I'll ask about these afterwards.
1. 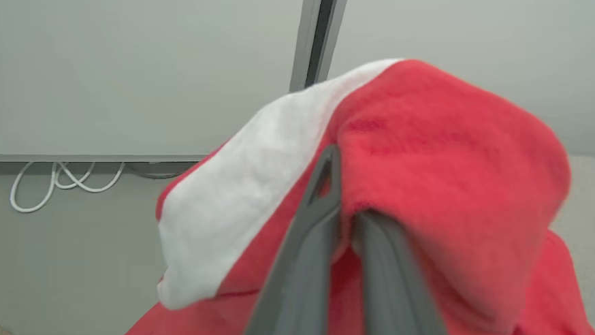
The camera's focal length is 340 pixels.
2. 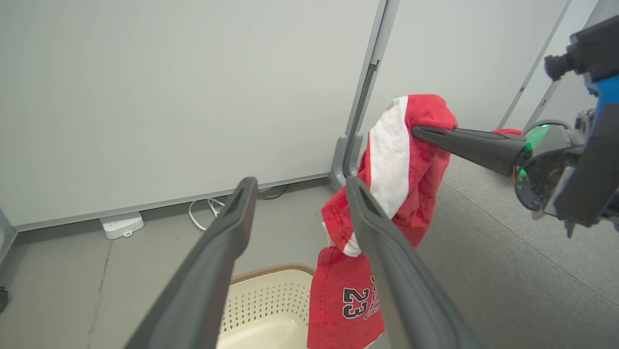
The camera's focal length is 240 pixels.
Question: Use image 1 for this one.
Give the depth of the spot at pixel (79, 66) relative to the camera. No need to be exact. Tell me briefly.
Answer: Roughly 0.59 m.

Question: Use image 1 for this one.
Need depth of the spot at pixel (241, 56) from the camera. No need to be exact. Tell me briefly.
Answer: Estimated at 0.61 m.

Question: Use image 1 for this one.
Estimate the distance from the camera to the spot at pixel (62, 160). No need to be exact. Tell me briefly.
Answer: It's about 0.74 m away.

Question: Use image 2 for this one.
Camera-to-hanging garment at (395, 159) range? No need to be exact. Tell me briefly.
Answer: Estimated at 0.20 m.

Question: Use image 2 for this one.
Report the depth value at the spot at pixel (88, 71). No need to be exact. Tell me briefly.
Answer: Somewhere near 0.44 m.

